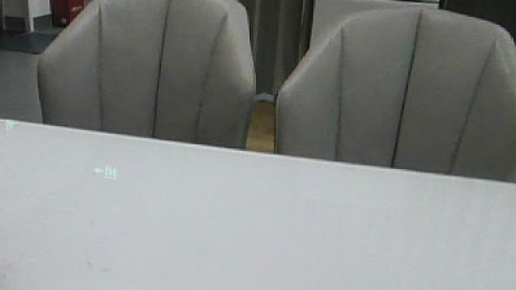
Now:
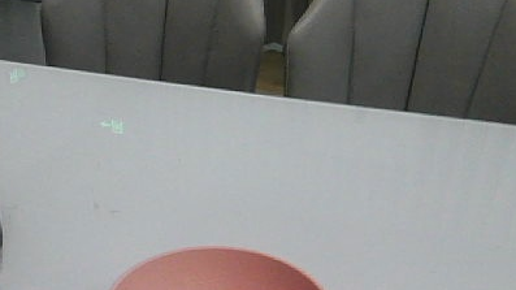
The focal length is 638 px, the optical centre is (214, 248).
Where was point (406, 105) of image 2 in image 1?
[392, 161]
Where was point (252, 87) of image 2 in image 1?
[243, 143]
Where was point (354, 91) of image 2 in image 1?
[342, 147]
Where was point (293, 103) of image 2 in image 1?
[282, 160]
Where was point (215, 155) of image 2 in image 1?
[206, 212]
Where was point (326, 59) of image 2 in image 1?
[315, 115]
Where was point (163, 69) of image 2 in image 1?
[156, 126]
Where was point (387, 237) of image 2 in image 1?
out of view
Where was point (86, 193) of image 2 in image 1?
[80, 251]
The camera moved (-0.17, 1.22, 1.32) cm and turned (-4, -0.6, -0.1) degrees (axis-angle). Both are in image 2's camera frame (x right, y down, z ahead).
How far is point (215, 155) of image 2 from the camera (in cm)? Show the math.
Same point in image 1: (206, 212)
Lens distortion: small
With the camera's turn undone = (206, 212) rotated by (4, 0.6, 0.1) degrees = (213, 167)
Disparity in y = 167 - 155 = 12 px
Pixels from centre = 167 - 248 = -81 px
Depth = (focal length · move down - pixels from centre · move ahead) / disparity = (638 · 1.22 - (-81) · 1.32) / 12 = (778.36 - (-106.92)) / 12 = 885.28 / 12 = 73.8 cm
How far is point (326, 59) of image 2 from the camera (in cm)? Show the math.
Same point in image 1: (315, 115)
Lens distortion: small
With the camera's turn undone = (315, 115) rotated by (4, 0.6, 0.1) degrees = (324, 68)
Disparity in y = 68 - 59 = 9 px, too small to triangulate
Depth by eye ≈ 122.3 cm
